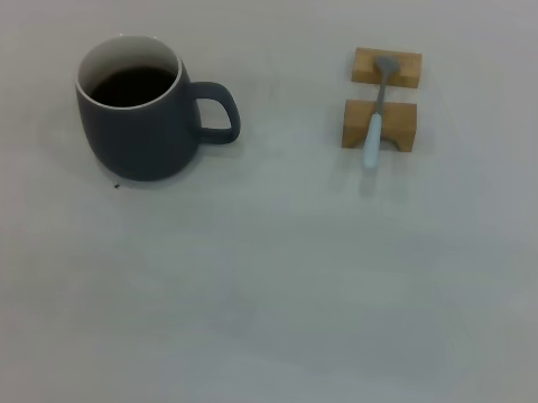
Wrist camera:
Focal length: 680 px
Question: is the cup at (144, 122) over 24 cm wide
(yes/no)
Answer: No

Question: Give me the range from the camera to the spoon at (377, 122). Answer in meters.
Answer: 0.547

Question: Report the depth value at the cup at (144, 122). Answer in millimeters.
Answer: 511

